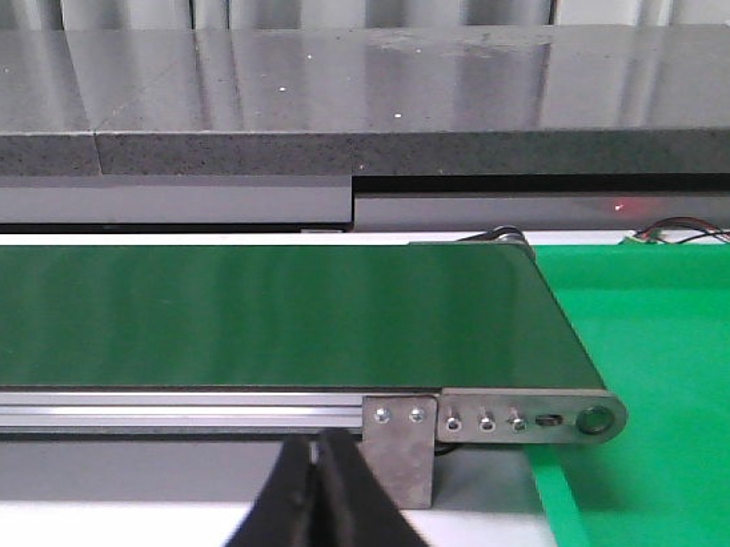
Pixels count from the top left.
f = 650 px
**Question:** How do I reposition the tool tip sideways and up or down so it's aimed at the green tray at (642, 506) (centimeters)? A rough figure will do. Number only. Use signs: + is right and down.
**Answer:** [+15, +13]

**Question:** In the approach direction, what's the distance between the fingertips and the green tray at (642, 506) (centimeters)? A rough figure will do. Number only.
**Answer:** 17

